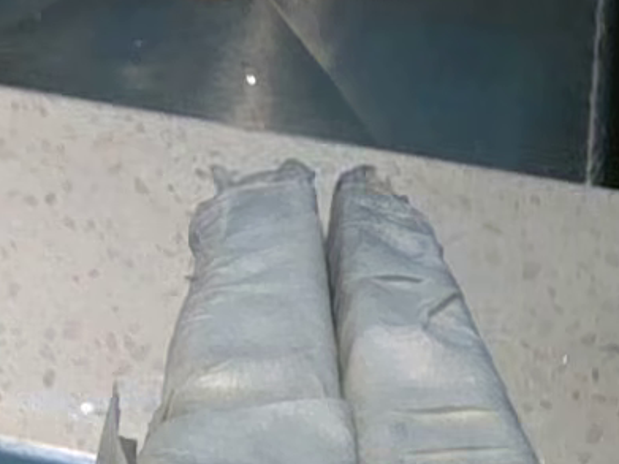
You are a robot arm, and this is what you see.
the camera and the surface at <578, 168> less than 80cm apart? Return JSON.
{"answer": true}

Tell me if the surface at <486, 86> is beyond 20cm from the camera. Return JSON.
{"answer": true}

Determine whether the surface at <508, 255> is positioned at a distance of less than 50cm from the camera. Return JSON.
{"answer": true}

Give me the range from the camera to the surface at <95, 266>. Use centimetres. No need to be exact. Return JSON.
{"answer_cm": 24}

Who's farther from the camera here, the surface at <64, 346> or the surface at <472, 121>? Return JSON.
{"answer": "surface at <472, 121>"}

